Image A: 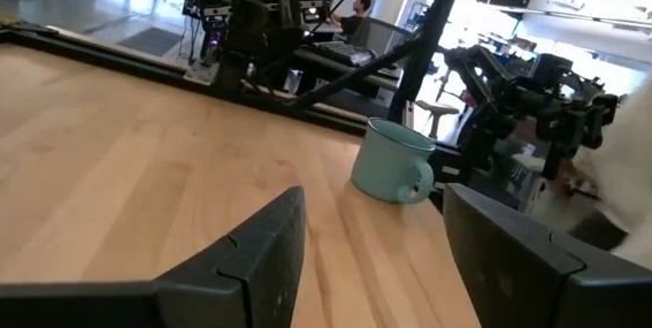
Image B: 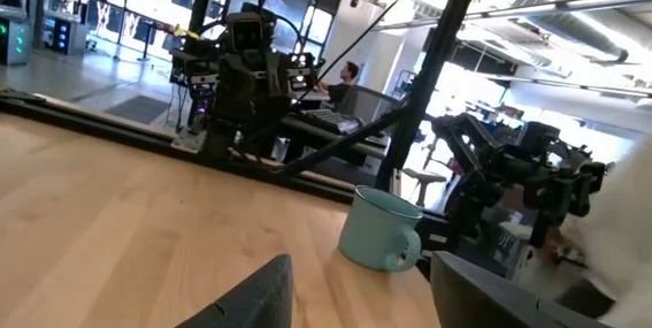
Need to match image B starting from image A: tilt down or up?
Up
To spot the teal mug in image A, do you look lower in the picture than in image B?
No
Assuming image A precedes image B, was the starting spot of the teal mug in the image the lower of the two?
No
